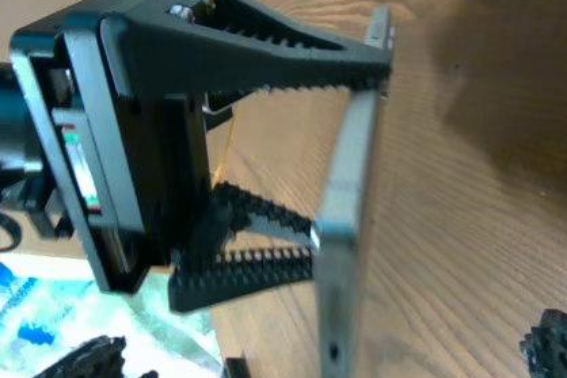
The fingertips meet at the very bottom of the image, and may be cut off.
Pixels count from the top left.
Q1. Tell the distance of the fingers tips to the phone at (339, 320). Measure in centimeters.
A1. approx. 1.2 centimeters

